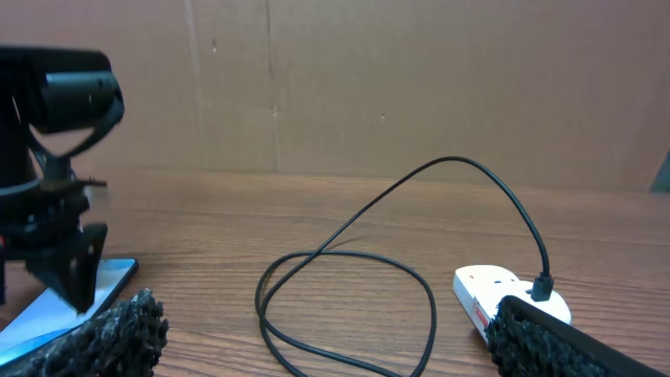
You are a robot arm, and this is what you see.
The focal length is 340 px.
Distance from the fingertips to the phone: 355 mm.
